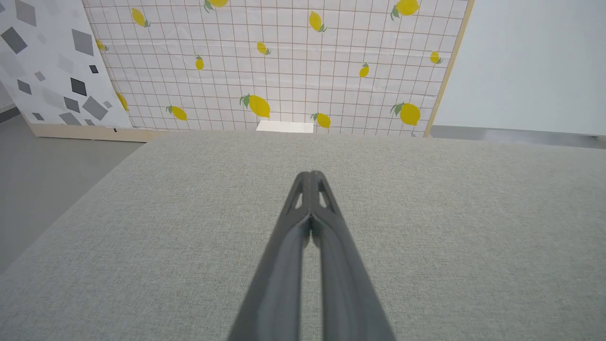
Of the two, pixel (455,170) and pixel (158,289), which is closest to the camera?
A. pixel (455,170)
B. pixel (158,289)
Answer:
B
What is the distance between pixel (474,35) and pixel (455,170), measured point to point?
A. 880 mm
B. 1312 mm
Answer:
A
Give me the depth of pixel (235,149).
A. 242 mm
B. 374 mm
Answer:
B
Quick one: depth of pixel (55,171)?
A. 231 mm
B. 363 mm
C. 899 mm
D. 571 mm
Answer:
C
